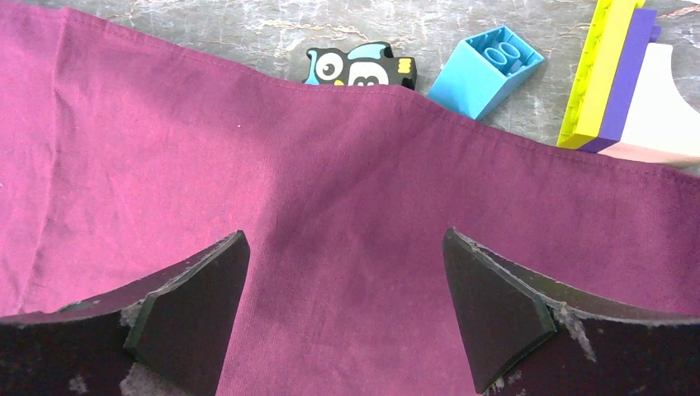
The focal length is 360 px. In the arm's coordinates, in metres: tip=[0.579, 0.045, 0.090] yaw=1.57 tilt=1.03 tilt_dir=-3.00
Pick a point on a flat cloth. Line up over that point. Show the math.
Flat cloth: pixel (330, 190)
Where the gripper would land: (364, 240)
Error right in the image ≈ -0.016 m
Error up in the image ≈ 0.026 m
Image right, in the arm's axes = (cos(yaw), sin(yaw)) = (cos(1.57), sin(1.57)) = (0.001, 1.000)
Image up, in the arm's axes = (-sin(yaw), cos(yaw)) = (-1.000, 0.001)
Move = error right × image right + error up × image up = -0.016 × (0.001, 1.000) + 0.026 × (-1.000, 0.001) = (-0.026, -0.016) m
Goal = tip + move = (0.579, 0.045) + (-0.026, -0.016) = (0.553, 0.029) m
Length of the move = √((-0.026)² + (-0.016)²) = 0.031 m
Lined up already (within 0.02 m)? 0.031 ≥ 0.02, so no
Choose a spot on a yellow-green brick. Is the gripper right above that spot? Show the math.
Yellow-green brick: pixel (598, 73)
Where the gripper would land: (364, 240)
Error right in the image ≈ 0.115 m
Error up in the image ≈ 0.078 m
Image right, in the arm's axes = (cos(yaw), sin(yaw)) = (cos(1.57), sin(1.57)) = (0.001, 1.000)
Image up, in the arm's axes = (-sin(yaw), cos(yaw)) = (-1.000, 0.001)
Move = error right × image right + error up × image up = 0.115 × (0.001, 1.000) + 0.078 × (-1.000, 0.001) = (-0.078, 0.115) m
Goal = tip + move = (0.579, 0.045) + (-0.078, 0.115) = (0.501, 0.160) m
Length of the move = √((-0.078)² + 0.115²) = 0.139 m
Lined up (within 0.02 m)? 0.139 ≥ 0.02, so no
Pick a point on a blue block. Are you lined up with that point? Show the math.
Blue block: pixel (486, 71)
Where the gripper would land: (364, 240)
Error right in the image ≈ 0.065 m
Error up in the image ≈ 0.084 m
Image right, in the arm's axes = (cos(yaw), sin(yaw)) = (cos(1.57), sin(1.57)) = (0.001, 1.000)
Image up, in the arm's axes = (-sin(yaw), cos(yaw)) = (-1.000, 0.001)
Move = error right × image right + error up × image up = 0.065 × (0.001, 1.000) + 0.084 × (-1.000, 0.001) = (-0.084, 0.065) m
Goal = tip + move = (0.579, 0.045) + (-0.084, 0.065) = (0.495, 0.110) m
Length of the move = √((-0.084)² + 0.065²) = 0.106 m
Lined up (within 0.02 m)? 0.106 ≥ 0.02, so no
